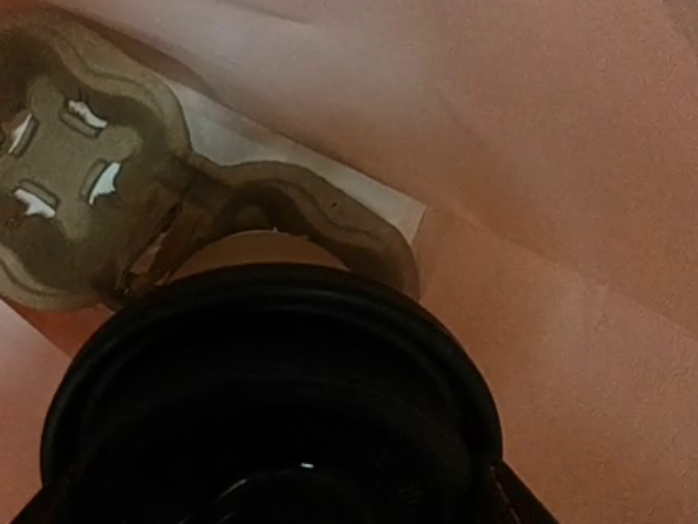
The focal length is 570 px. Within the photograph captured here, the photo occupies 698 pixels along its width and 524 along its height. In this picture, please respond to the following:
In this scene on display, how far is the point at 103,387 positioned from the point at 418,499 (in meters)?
0.056

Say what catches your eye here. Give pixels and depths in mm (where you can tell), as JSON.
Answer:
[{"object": "pulp cup carrier", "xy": [40, 169]}, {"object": "takeout coffee", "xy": [269, 393], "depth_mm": 81}]

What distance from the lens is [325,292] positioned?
0.304 ft

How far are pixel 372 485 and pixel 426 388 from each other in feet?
0.060

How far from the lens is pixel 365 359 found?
8.9 centimetres

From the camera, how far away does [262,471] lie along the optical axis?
8.4 centimetres

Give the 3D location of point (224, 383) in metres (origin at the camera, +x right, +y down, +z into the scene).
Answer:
(-0.018, 0.018, 0.080)

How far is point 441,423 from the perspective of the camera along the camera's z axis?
90 mm

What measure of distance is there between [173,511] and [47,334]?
0.538ft

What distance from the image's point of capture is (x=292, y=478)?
3.36 inches

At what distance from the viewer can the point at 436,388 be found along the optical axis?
0.097m

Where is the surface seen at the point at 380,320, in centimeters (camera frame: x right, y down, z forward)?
(0.5, 1.0, 9.6)

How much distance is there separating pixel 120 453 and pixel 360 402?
0.124 ft

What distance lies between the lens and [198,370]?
0.271 feet

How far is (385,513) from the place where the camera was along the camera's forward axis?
91mm
